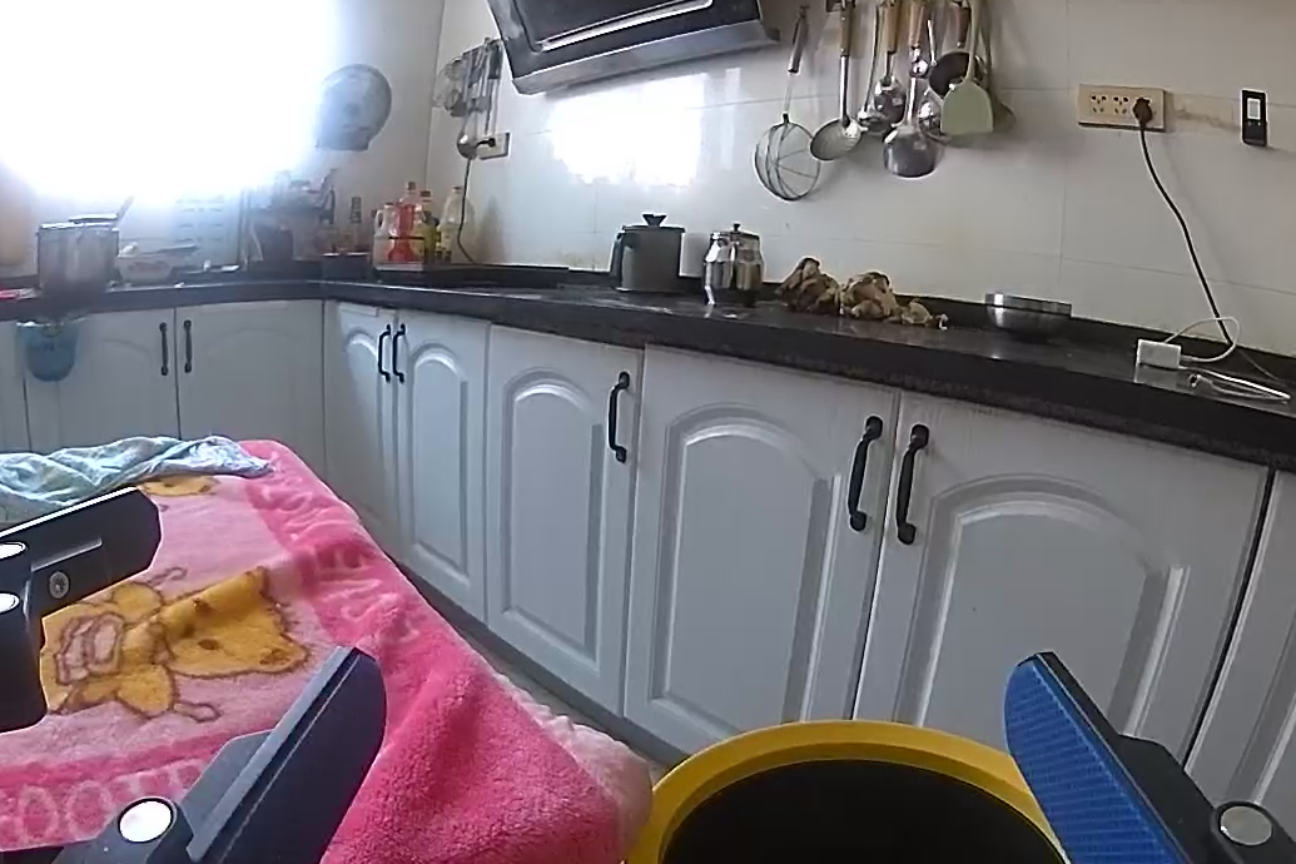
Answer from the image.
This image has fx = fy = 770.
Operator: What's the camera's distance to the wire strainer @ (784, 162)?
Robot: 148.0 centimetres
